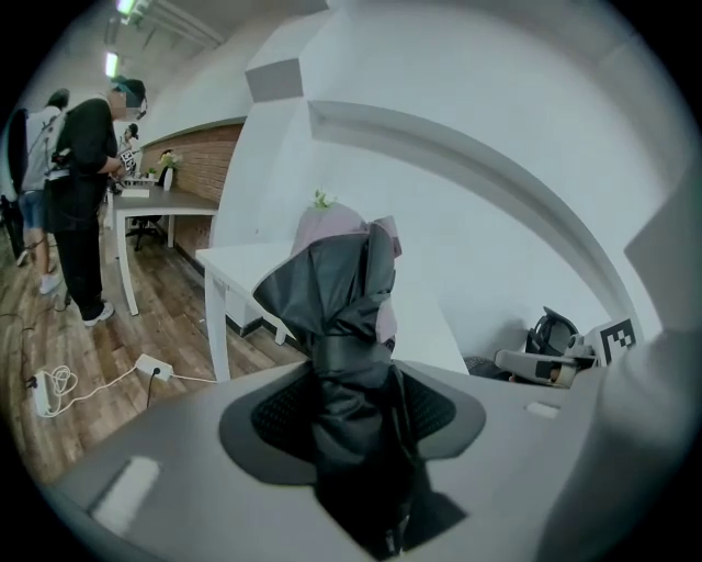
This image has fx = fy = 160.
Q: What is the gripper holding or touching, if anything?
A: Dark, shiny, crumpled material
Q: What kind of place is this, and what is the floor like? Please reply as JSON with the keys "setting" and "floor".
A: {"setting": "indoor room with white walls and tables", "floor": "wood-look planks"}
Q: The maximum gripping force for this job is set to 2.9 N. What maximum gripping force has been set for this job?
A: The maximum gripping force is set to 2.9 N.
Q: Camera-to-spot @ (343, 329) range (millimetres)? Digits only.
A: 95
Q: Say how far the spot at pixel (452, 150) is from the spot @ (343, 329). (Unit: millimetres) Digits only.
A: 950
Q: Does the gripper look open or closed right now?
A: Closed around something
